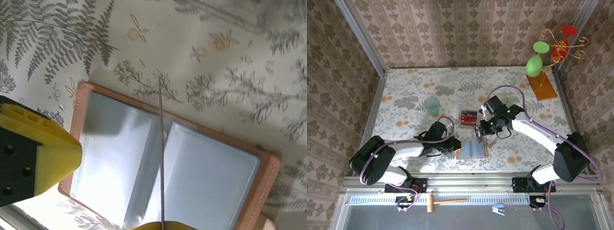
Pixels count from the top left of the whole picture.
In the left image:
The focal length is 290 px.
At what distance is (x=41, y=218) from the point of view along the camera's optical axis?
282mm

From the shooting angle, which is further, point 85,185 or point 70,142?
point 85,185

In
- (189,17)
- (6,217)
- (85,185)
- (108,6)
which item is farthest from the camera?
(6,217)

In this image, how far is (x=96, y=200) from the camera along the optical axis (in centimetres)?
23.7

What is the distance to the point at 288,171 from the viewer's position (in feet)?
0.576

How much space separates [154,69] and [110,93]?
39mm

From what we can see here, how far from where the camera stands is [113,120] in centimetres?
21.5

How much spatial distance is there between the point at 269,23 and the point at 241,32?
16 mm

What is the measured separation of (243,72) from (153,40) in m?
0.066

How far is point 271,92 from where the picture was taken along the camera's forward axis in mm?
174

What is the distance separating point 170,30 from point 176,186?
107mm

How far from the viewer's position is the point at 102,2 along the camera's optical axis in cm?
21.6

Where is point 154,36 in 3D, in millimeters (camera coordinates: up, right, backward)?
(55, 1, -202)

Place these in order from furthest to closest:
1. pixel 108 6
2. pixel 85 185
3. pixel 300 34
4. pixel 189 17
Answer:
1. pixel 85 185
2. pixel 108 6
3. pixel 189 17
4. pixel 300 34

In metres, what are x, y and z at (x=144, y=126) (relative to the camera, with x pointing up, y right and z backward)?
(-0.008, -0.007, -0.203)

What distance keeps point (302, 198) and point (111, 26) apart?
17.6 cm

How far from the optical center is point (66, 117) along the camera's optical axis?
0.248 metres

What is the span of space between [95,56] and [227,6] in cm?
10.5

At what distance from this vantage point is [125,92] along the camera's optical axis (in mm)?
219

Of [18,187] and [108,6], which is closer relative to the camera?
[18,187]

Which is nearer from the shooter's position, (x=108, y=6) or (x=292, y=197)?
(x=292, y=197)

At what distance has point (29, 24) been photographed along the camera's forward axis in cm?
25.1

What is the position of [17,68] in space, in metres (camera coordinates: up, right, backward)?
(0.043, -0.124, -0.265)
